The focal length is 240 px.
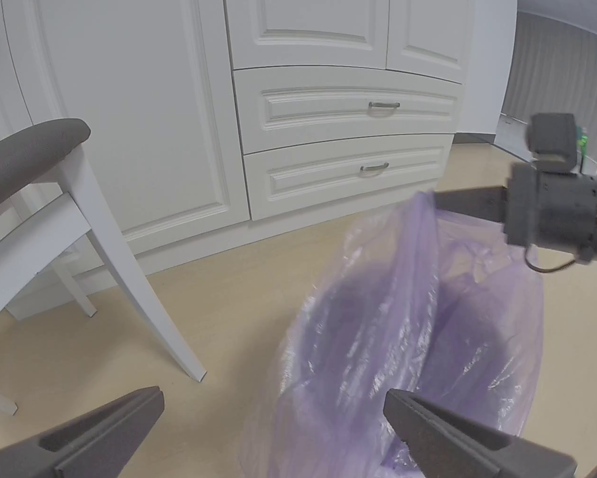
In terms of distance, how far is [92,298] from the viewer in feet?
1.703

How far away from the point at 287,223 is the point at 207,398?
50.9 cm

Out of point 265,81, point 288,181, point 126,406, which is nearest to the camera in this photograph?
point 126,406

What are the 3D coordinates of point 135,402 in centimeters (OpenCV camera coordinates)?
(-5.6, 5.6, 6.1)

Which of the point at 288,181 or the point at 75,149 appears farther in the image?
the point at 288,181

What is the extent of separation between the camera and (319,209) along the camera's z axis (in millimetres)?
750

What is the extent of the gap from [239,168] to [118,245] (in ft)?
1.295

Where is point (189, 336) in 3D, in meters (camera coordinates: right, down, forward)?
(-0.231, 0.203, 0.461)

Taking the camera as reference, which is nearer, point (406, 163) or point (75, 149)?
point (75, 149)

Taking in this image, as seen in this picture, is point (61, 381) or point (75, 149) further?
point (61, 381)

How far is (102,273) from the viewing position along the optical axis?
517mm

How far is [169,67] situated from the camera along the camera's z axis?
0.370 m

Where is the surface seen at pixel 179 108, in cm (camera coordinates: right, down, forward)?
(-22.5, -26.2, 42.2)

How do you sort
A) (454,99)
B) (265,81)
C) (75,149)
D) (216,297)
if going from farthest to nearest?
1. (454,99)
2. (216,297)
3. (265,81)
4. (75,149)

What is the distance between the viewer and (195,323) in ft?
1.593

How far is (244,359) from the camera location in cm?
42.6

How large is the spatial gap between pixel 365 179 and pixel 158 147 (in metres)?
0.578

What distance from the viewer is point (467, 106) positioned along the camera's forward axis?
59.47 inches

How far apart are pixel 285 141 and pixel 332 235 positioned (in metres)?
0.309

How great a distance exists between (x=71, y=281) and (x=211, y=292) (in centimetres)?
34.3

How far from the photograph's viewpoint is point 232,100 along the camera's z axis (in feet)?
1.517

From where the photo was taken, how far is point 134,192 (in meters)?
0.463

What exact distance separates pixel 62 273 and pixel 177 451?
449mm
